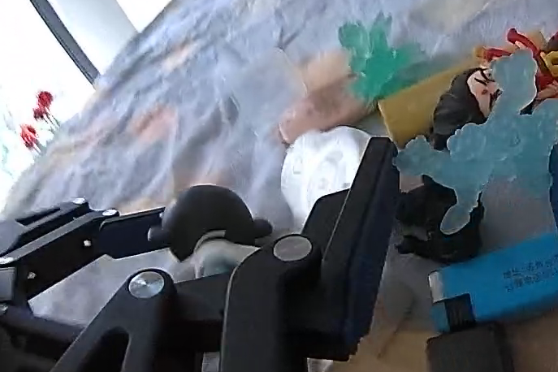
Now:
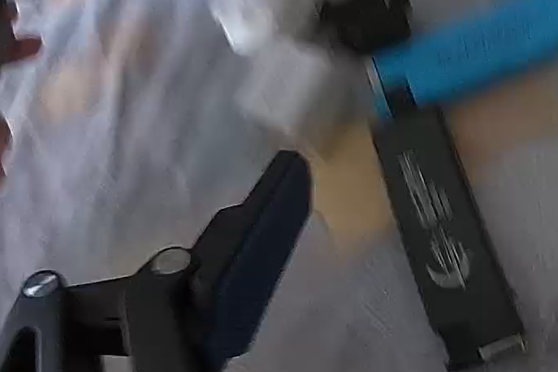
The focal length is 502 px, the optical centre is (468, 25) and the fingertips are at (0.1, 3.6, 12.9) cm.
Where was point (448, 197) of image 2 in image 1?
out of view
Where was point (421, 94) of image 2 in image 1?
[482, 312]
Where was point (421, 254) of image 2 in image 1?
out of view
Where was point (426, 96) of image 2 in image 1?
[488, 313]
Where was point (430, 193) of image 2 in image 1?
out of view
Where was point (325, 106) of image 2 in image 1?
[381, 313]
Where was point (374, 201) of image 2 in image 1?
out of view
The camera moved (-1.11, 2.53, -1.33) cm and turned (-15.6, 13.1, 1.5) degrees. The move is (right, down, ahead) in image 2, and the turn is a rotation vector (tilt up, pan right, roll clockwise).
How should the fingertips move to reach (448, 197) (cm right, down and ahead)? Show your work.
Same point in image 1: out of view, so can't triangulate
Depth by eye ≈ 14.0 cm
Right of the camera ≈ -0.6 cm
Down from the camera ≈ 5.0 cm
From the fingertips = (right, down, depth) - fingertips = (-0.6, 5.0, 14.0) - (0.1, 3.6, 12.9) = (-0.7, 1.4, 1.1) cm
Between the fingers? maybe
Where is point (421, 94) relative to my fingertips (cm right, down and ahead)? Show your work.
Same point in image 1: (482, 312)
Lens distortion: too large to triangulate
Depth by eye ≈ 16.2 cm
Right of the camera = (x - centre x) * depth / focal length = (421 - 468) * 16.2 / 502 = -1.5 cm
Down from the camera = (y - centre y) * depth / focal length = (94 - 25) * 16.2 / 502 = 2.2 cm
From the fingertips = (right, down, depth) - fingertips = (-1.5, 2.2, 16.2) - (0.1, 3.6, 12.9) = (-1.6, -1.4, 3.3) cm
Between the fingers? no
